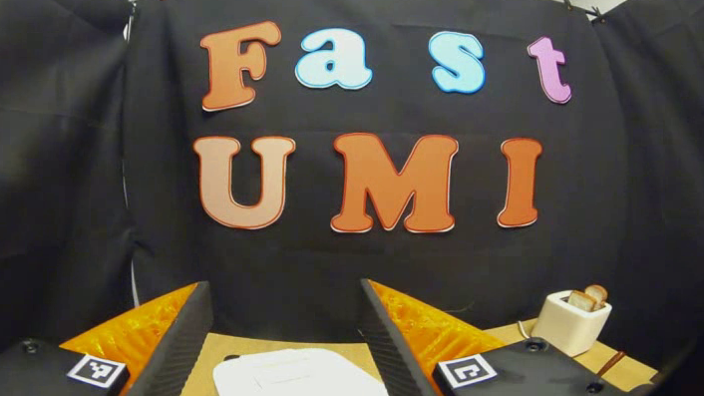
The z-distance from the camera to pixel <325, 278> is 92.5 centimeters.
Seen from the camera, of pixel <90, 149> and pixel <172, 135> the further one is pixel <172, 135>.
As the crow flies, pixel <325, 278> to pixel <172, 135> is 71.2 centimeters.
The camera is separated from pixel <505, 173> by 92.2 centimeters.
